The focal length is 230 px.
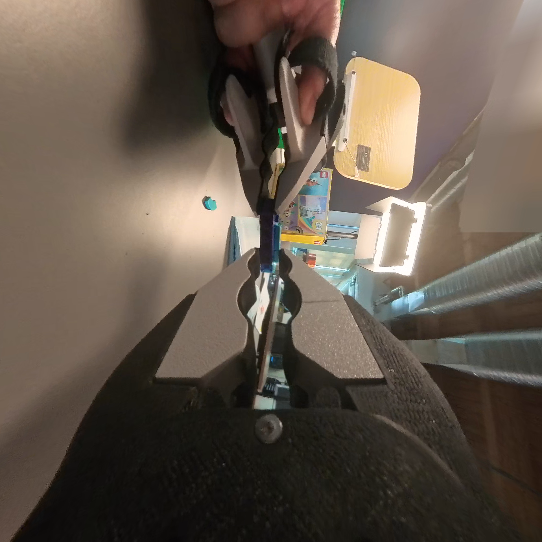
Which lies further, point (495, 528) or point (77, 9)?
point (77, 9)

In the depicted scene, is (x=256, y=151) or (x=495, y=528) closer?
(x=495, y=528)

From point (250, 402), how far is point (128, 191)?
0.357 meters

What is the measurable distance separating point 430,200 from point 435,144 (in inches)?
78.46

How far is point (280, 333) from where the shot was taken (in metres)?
3.359

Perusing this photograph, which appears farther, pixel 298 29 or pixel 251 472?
pixel 298 29

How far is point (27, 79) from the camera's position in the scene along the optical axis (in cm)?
6.3

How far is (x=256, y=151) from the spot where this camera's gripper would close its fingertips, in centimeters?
6.8

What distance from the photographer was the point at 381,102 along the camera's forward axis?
0.632 meters

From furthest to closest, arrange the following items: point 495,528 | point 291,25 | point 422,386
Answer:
point 291,25, point 422,386, point 495,528

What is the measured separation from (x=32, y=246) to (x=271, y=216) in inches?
3.99

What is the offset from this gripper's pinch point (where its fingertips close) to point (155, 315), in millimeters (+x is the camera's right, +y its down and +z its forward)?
(-70, 41, -14)

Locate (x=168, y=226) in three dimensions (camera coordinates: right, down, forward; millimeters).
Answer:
(-63, -27, 140)

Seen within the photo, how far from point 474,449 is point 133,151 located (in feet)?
14.560

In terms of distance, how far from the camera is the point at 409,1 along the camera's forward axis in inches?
40.57

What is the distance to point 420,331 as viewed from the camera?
13.696 ft

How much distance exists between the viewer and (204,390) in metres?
0.062

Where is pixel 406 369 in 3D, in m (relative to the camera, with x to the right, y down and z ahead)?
(0.040, 0.029, 0.066)

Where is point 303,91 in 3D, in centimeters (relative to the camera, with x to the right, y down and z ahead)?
(2.0, -11.0, 13.9)

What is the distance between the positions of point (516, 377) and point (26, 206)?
3028 mm

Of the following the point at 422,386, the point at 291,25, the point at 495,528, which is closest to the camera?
the point at 495,528

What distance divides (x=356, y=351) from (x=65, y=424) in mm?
114

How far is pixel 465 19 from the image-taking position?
1.049 metres

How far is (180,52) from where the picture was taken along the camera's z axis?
0.427 feet

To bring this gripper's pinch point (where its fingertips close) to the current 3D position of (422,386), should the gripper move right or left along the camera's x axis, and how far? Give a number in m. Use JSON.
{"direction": "right", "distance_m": 0.042}

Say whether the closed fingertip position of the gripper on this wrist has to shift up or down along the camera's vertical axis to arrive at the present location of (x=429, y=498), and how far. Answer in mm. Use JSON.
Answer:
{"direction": "down", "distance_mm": 54}

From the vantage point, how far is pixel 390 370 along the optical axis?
6.6 centimetres
